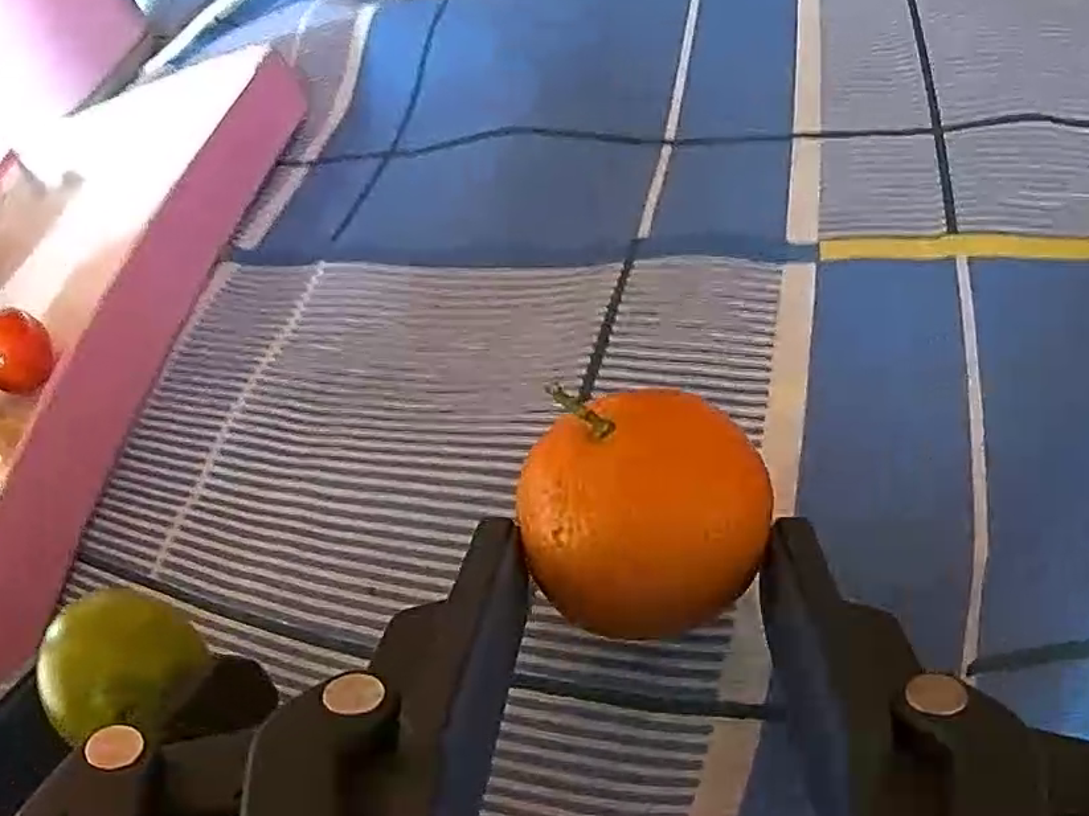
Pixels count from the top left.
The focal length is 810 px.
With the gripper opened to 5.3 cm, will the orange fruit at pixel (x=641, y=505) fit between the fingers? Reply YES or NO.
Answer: YES.
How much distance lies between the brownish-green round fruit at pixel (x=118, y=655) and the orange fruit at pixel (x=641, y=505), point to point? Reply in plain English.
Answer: From the brownish-green round fruit at pixel (x=118, y=655) to the orange fruit at pixel (x=641, y=505) it is 8.8 cm.
